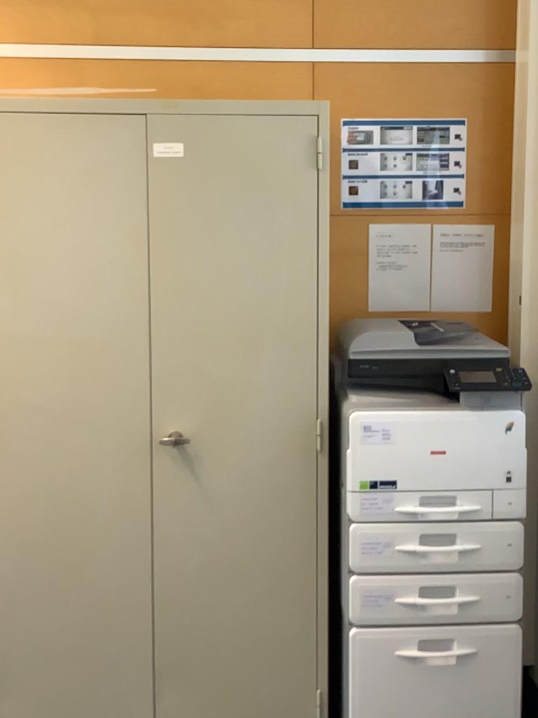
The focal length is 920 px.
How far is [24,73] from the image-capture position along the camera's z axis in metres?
2.92

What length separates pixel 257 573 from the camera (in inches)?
107

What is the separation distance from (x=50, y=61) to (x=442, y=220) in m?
1.39

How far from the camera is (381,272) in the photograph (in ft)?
10.1

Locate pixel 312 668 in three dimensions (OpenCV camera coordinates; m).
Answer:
(0.13, 0.90, 2.77)

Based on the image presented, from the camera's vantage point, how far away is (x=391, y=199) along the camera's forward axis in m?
3.04

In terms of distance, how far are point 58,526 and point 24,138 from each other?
108cm

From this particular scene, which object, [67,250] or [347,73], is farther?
[347,73]

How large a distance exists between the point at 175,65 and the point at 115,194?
68 centimetres

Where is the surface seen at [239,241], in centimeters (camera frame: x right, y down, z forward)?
(-8, -33, 255)

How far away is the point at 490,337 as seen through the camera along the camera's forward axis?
10.1ft

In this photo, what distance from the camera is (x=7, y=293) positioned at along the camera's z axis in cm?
254

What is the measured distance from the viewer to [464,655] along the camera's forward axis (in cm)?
265

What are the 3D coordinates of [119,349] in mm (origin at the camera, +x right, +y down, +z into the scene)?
(-417, -27, 2587)

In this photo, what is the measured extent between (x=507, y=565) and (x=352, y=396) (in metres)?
0.64

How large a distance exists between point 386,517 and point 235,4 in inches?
66.2

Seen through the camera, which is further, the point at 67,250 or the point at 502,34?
the point at 502,34

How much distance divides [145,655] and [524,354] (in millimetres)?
1494

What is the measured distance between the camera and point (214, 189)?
252 cm

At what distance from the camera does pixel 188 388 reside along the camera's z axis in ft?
8.58
